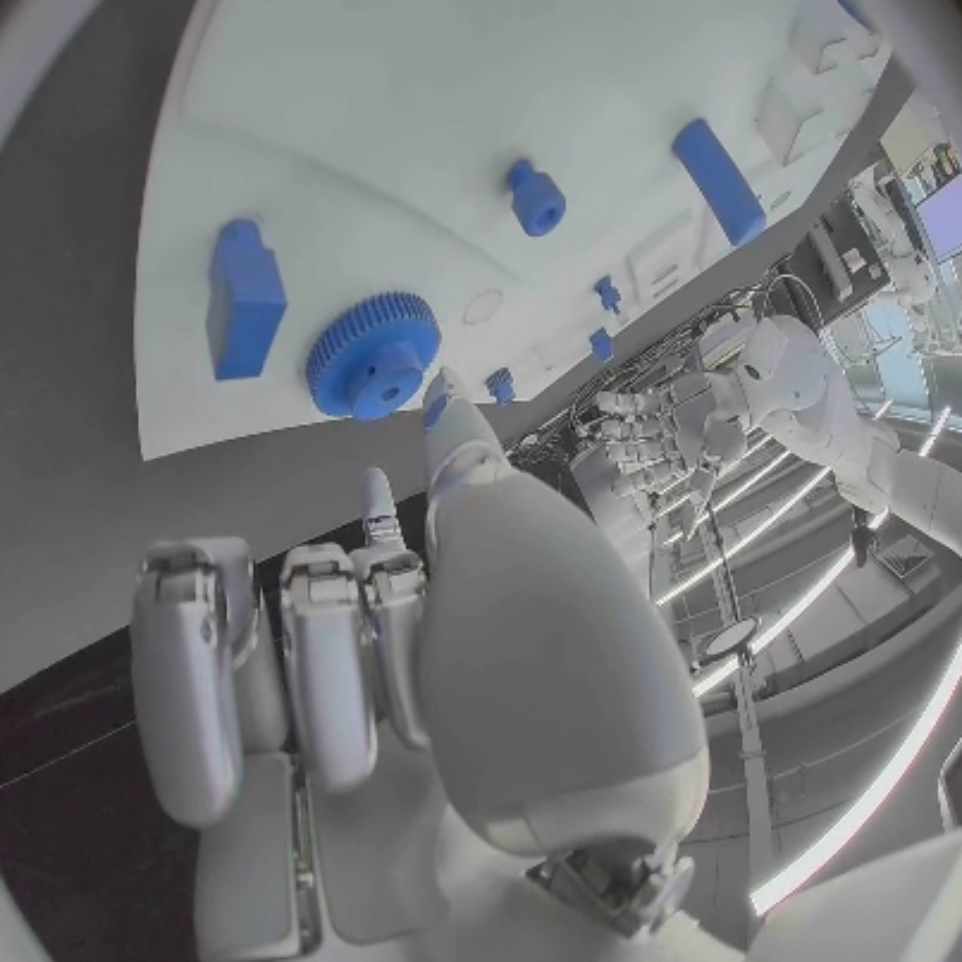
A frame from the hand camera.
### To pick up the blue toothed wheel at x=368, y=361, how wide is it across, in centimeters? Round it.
5

